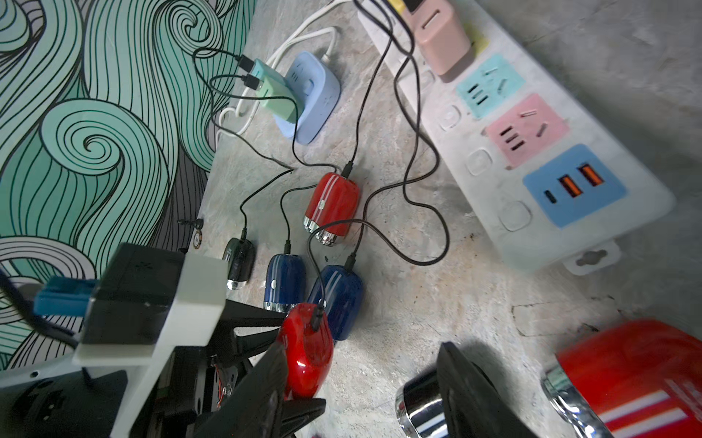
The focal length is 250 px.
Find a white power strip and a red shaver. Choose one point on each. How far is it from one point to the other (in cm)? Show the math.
White power strip: at (552, 216), depth ≈ 14.1 cm
Red shaver: at (308, 344), depth ≈ 17.3 cm
Gap across the image ≈ 16.8 cm
Depth gap = 17.3 − 14.1 = 3.2 cm
Straight-line distance = √(gap across the image² + depth gap²) = √(16.8² + 3.2²) = 17.1 cm
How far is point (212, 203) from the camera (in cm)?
53.4
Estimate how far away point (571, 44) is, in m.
0.17
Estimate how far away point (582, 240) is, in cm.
13.2
